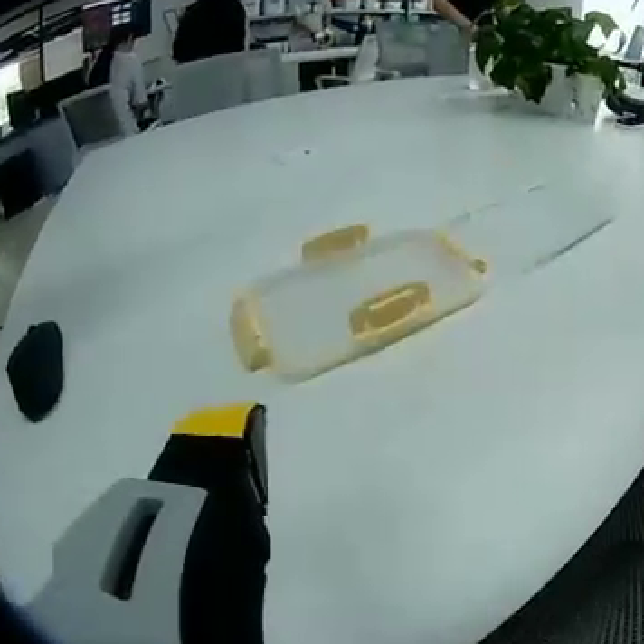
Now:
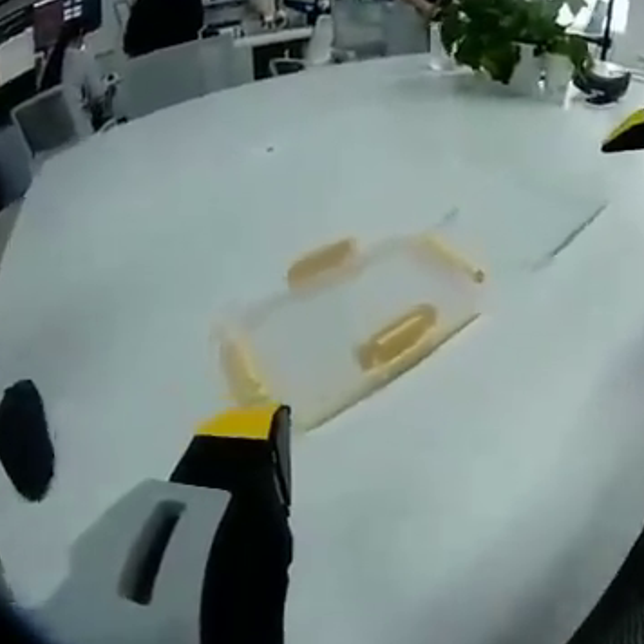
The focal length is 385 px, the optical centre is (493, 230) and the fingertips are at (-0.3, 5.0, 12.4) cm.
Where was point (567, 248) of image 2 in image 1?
[573, 250]
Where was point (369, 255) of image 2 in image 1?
[380, 244]
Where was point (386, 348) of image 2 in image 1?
[377, 314]
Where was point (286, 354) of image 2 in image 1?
[289, 317]
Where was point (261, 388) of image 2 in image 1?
[262, 341]
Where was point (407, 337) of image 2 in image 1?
[399, 308]
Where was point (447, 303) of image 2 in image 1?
[445, 286]
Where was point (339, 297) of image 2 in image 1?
[345, 274]
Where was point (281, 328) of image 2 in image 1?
[288, 295]
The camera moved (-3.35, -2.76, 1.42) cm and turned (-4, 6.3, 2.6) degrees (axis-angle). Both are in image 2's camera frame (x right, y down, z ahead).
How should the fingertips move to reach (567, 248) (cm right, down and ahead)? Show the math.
In image 1: (573, 250)
Lens distortion: small
With the camera's turn undone = (573, 250) rotated by (4, -6.3, -2.6) degrees = (530, 220)
Shift in x = 530 - 567 = -37 px
Pixels from centre = 530 - 493 = 37 px
Depth = (focal length × move right - pixels from centre × move ahead) / shift = (385 × (-3.35) - 37 × 1.42) / (-37) = (-1289.75 - 52.54) / (-37) = -1342.29 / (-37) = 36.3 cm
Right of the camera = (x - centre x) × depth / focal length = (567 - 493) × 36.3 / 385 = 7.0 cm
Down from the camera = (y - centre y) × depth / focal length = (248 - 230) × 36.3 / 385 = 1.7 cm
From the fingertips = (right, down, depth) - fingertips = (7.0, 1.7, 36.3) - (-0.3, 5.0, 12.4) = (7.3, -3.3, 23.9) cm
Would closing now pinch that exact spot? no
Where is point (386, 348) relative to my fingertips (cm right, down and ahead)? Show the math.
In image 1: (377, 314)
Lens distortion: small
With the camera's turn undone = (377, 314) rotated by (4, -6.3, -2.6) degrees = (334, 295)
Shift in y = 295 - 348 = -53 px
Pixels from centre = 295 - 230 = 65 px
Depth = (focal length × move down - pixels from centre × move ahead) / shift = (385 × (-2.76) - 65 × 1.42) / (-53) = (-1062.6 - 92.3) / (-53) = -1154.9 / (-53) = 21.8 cm
Right of the camera ≈ -6.4 cm
Down from the camera ≈ 7.1 cm
From the fingertips = (right, down, depth) - fingertips = (-6.4, 7.1, 21.8) - (-0.3, 5.0, 12.4) = (-6.1, 2.1, 9.4) cm
Would closing now pinch that exact spot? no
